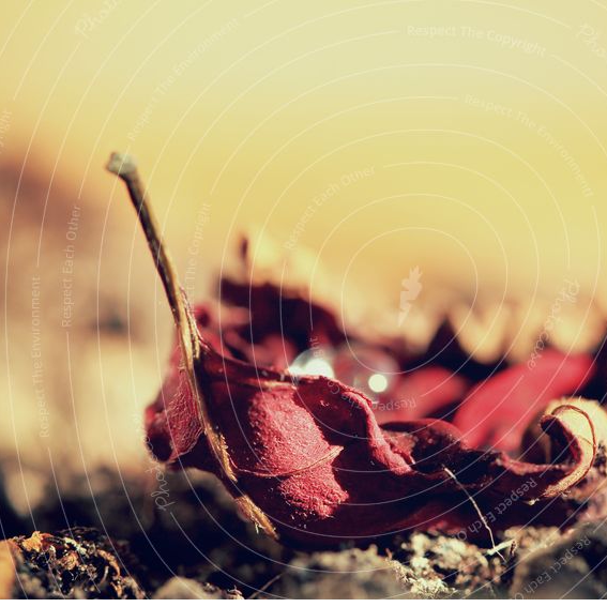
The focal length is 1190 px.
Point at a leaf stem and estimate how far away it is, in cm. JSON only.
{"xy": [177, 303], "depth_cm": 12.4}
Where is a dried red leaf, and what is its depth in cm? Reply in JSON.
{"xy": [345, 440], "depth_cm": 12.8}
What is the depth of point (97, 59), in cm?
12.8
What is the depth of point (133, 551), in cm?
12.9
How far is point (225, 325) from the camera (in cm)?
12.8
